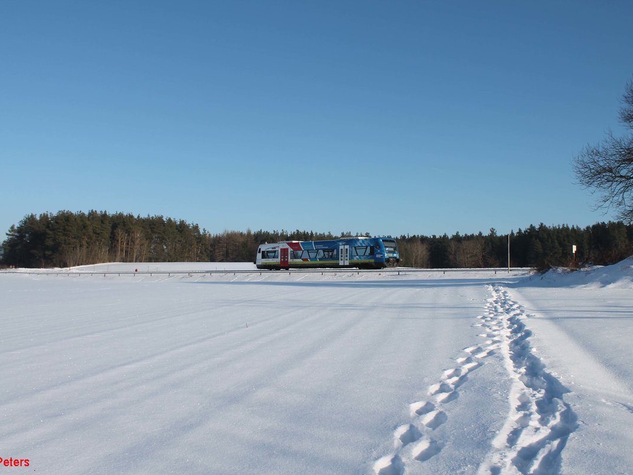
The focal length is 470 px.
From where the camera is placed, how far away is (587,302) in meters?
12.9

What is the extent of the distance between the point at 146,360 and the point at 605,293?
1441 cm

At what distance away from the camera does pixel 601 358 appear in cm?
611

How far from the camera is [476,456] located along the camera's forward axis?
3323mm

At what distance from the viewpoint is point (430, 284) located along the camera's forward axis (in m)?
24.8

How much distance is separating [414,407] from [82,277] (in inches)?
1843

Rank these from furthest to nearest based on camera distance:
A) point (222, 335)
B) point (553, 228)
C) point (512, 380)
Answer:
point (553, 228), point (222, 335), point (512, 380)

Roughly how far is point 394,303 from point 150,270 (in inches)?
1789

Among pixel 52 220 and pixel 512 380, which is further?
pixel 52 220

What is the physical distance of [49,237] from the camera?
241 feet

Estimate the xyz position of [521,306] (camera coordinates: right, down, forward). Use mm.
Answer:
(5597, 1871, 12832)

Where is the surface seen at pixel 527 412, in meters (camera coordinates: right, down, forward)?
(1.89, 1.57, 4.22)

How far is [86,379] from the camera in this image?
561cm

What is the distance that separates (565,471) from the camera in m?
3.02

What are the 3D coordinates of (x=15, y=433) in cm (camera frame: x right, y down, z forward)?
(-250, 162, 390)

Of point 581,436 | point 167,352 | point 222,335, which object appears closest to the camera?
point 581,436

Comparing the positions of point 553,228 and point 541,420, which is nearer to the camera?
point 541,420

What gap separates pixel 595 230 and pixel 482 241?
16.7m

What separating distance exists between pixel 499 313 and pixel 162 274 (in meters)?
39.4

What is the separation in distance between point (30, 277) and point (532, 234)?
209 ft

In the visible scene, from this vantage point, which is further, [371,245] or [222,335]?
[371,245]

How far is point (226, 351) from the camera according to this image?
718cm

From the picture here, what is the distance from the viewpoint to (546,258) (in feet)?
85.5
